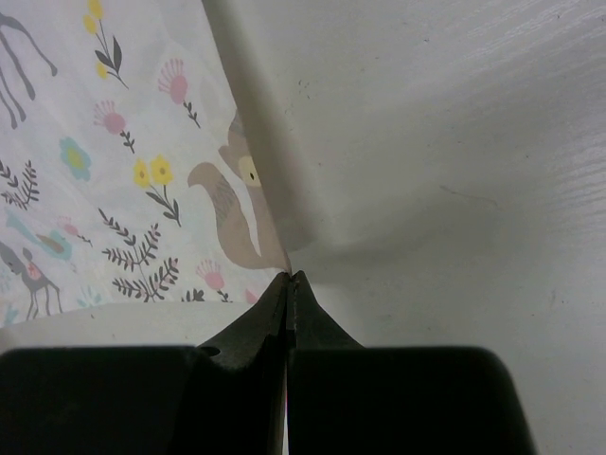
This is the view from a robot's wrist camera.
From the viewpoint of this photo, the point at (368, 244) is sixteen centimetres away.
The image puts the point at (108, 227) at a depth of twenty-four centimetres.
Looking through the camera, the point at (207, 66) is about fifteen centimetres away.
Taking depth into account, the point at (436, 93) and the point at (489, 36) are two centimetres apart.
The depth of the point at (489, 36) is eleven centimetres.
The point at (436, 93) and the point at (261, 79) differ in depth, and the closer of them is the point at (436, 93).
